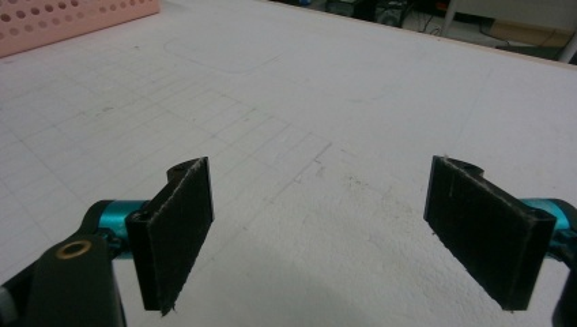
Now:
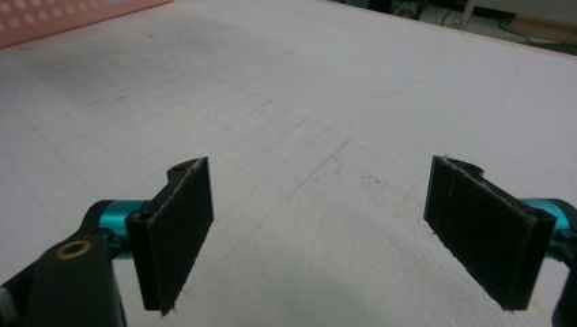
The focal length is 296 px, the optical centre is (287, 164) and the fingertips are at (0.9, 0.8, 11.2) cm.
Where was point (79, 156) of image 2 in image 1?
[67, 166]
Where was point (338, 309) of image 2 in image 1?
[320, 305]
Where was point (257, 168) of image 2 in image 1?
[243, 173]
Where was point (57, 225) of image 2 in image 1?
[46, 235]
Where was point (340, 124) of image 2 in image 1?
[322, 129]
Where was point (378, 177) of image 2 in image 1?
[359, 178]
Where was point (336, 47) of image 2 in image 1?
[320, 54]
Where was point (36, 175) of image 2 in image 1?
[23, 186]
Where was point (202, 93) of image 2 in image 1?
[188, 102]
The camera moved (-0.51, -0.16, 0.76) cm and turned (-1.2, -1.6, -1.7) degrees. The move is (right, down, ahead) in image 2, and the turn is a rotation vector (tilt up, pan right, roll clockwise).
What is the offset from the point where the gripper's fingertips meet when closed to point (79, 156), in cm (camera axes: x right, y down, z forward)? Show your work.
Match in image 1: (67, 166)
Lens distortion: small
Corrected for the turn = (67, 166) rotated by (1.2, 1.6, 1.7) degrees = (80, 154)
Shift in y = 154 - 156 = -2 px, too small to triangulate
Depth ≈ 20.1 cm
Right of the camera = (x - centre x) · depth / focal length = (79 - 287) · 20.1 / 296 = -14.1 cm
Down from the camera = (y - centre y) · depth / focal length = (156 - 164) · 20.1 / 296 = -0.5 cm
Offset = (right, down, depth) - fingertips = (-14.1, -0.5, 20.1) - (0.9, 0.8, 11.2) = (-15.0, -1.3, 8.9) cm
Between the fingers? no
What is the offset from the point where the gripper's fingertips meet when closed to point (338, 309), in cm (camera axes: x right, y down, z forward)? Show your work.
Match in image 1: (320, 305)
Lens distortion: small
Corrected for the turn = (320, 305) rotated by (1.2, 1.6, 1.7) degrees = (324, 299)
Shift in x = 324 - 338 = -14 px
Pixels from centre = 324 - 287 = 37 px
Depth = (focal length · move right - pixels from centre · move ahead) / shift = (296 · (-0.51) - 37 · 0.76) / (-14) = (-150.96 - 28.12) / (-14) = -179.08 / (-14) = 12.8 cm
Right of the camera = (x - centre x) · depth / focal length = (338 - 287) · 12.8 / 296 = 2.2 cm
Down from the camera = (y - centre y) · depth / focal length = (309 - 164) · 12.8 / 296 = 6.3 cm
Offset = (right, down, depth) - fingertips = (2.2, 6.3, 12.8) - (0.9, 0.8, 11.2) = (1.3, 5.5, 1.6) cm
Between the fingers? no
